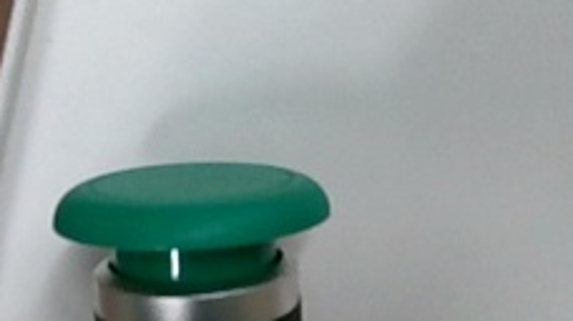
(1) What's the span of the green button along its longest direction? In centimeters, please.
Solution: 3.4 cm
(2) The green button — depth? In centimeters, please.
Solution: 12.7 cm
